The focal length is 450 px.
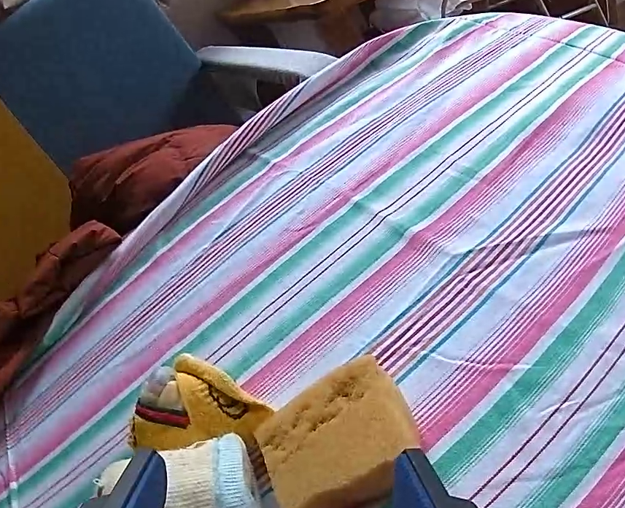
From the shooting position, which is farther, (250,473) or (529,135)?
(529,135)

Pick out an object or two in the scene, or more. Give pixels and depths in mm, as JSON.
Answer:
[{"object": "rolled cream sock", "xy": [208, 505], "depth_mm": 157}, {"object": "yellow sponge", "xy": [336, 443], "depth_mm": 175}, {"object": "yellow sock", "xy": [208, 406], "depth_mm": 214}, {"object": "striped bench", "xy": [544, 235], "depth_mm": 248}]

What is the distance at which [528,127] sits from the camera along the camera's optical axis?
1.057 feet

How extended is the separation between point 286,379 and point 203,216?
0.684 feet

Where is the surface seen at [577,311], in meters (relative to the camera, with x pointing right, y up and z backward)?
(0.140, -0.024, -0.206)

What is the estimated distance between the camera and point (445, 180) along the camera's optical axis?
1.039 ft

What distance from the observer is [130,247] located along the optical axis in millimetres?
409

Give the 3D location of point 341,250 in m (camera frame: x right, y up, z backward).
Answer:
(0.020, 0.002, -0.307)

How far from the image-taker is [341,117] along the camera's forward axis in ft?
1.427

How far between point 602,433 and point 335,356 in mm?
150

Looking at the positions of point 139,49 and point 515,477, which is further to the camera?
point 139,49

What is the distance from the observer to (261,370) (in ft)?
0.861

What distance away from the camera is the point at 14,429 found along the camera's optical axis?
0.313 metres

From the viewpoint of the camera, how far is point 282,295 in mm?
299

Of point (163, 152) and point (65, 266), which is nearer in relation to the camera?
point (65, 266)

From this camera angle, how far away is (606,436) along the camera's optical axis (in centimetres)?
15.6

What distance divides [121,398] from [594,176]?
370 millimetres

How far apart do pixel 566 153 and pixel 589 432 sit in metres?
0.209
